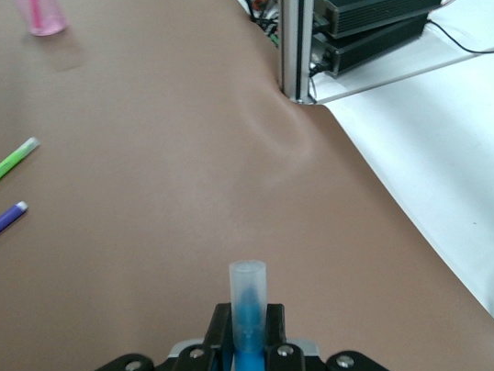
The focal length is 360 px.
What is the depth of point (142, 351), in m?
0.388
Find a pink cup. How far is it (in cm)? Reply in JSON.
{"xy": [34, 3], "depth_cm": 72.2}
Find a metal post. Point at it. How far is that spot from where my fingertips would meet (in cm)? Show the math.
Where the fingertips would meet: pixel (249, 323), depth ≈ 16.4 cm
Metal post: pixel (294, 37), depth ≈ 53.5 cm
Ahead = object depth − fingertip depth = 53.5 − 16.4 = 37.1 cm
Right of the fingertips ≈ 4.3 cm
Down from the fingertips ≈ -29.7 cm
Total distance = √(ahead² + right² + down²) = √(37.1² + 4.3² + (-29.7)²) = 47.7 cm
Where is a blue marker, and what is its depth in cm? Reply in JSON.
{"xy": [248, 308], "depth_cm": 14.4}
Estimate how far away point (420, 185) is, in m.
0.521
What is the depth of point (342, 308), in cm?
41.0
